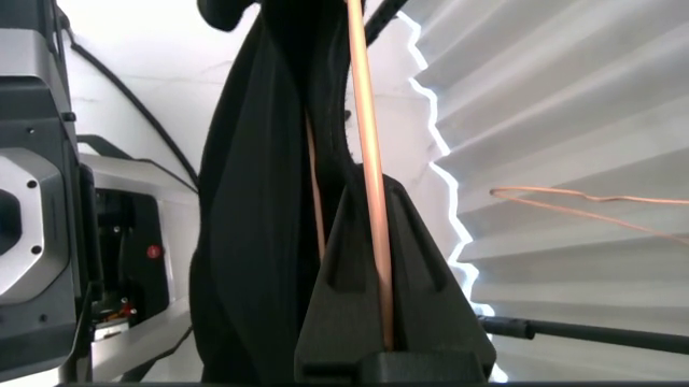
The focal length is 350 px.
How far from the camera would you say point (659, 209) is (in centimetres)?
86.5

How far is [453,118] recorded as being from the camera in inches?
58.23

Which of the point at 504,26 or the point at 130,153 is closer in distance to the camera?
the point at 130,153

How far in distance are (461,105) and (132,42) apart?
1.215 metres

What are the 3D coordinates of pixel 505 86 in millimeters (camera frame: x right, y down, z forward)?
(582, -388, 1243)

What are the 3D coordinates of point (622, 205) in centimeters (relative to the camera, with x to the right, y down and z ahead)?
(76.0, 3.0, 93.9)

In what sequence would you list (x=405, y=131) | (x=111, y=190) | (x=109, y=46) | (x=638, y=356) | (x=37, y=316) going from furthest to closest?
(x=405, y=131) > (x=109, y=46) > (x=638, y=356) > (x=111, y=190) > (x=37, y=316)

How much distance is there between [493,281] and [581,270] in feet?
1.107

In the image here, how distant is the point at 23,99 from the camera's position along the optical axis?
34.0cm

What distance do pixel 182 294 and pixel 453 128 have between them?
1.200 m

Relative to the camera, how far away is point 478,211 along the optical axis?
54.34 inches

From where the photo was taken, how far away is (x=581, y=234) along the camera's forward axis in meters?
1.041

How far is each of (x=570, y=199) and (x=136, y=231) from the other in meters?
1.216

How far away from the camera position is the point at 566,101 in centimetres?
105.4

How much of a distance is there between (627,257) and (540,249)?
0.234 metres

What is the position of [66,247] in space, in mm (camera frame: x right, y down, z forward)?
(-269, 51, 336)

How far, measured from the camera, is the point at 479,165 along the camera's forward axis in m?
1.384

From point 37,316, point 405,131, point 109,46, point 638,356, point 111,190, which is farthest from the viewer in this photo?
point 405,131

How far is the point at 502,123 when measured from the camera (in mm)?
1276

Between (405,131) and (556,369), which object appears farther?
(405,131)

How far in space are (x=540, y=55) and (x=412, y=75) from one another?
1.845 feet

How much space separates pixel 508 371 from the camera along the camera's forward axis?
1304 mm
